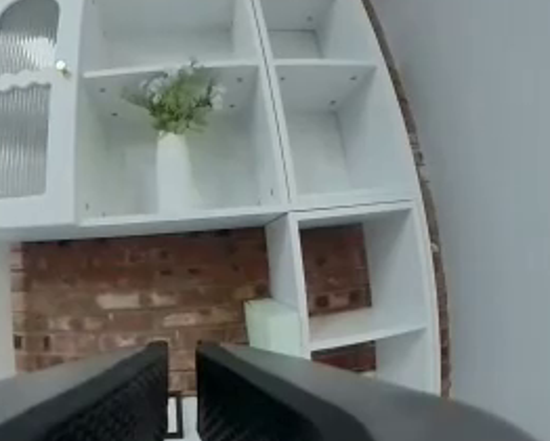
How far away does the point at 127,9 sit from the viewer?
73.0 centimetres

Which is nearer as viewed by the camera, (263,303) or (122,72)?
(122,72)

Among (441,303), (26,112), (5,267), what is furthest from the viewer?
(441,303)

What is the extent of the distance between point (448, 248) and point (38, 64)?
50.69 inches

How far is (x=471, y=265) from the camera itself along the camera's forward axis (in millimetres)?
965

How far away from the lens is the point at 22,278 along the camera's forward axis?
0.729 metres

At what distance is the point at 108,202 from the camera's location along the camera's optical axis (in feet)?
2.398

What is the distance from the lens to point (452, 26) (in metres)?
0.875

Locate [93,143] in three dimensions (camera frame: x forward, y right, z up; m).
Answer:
(0.628, -0.408, 0.176)

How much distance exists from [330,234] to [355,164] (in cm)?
21.8

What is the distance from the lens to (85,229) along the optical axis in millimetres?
563

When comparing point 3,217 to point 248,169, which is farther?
point 248,169

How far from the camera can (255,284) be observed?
3.000 ft

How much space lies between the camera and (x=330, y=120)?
0.966 m

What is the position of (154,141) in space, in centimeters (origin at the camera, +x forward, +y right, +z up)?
(80.8, -32.5, 21.8)

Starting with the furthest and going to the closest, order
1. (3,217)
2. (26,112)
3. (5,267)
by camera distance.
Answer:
(5,267), (26,112), (3,217)

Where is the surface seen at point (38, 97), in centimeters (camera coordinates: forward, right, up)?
(50.6, -47.9, 25.8)

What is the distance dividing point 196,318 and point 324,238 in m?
0.440

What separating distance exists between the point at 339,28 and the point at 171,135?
61.3 cm

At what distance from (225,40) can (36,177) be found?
0.720m

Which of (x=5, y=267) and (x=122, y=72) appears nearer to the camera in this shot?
(x=122, y=72)

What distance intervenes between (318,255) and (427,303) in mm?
356

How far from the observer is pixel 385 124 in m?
0.765
